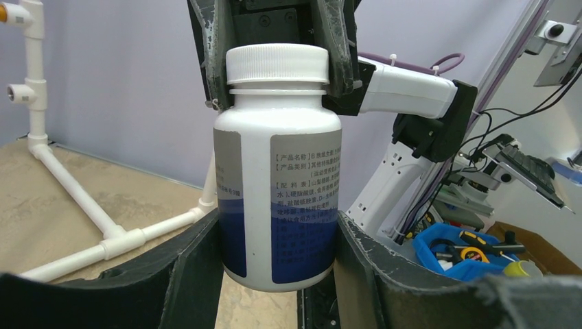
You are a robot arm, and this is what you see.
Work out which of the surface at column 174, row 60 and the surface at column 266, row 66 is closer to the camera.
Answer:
The surface at column 266, row 66
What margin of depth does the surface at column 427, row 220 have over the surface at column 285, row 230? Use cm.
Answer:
Approximately 93.6 centimeters
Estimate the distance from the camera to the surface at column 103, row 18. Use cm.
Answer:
Approximately 66.3 centimeters
